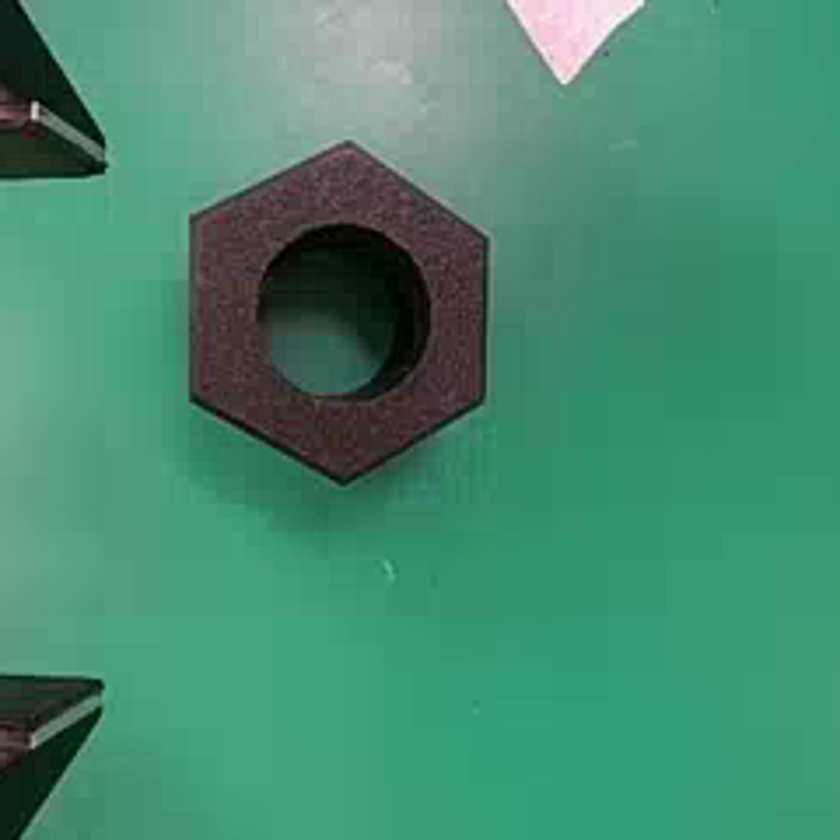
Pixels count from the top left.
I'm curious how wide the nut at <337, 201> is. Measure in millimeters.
I'd put it at 83 mm.
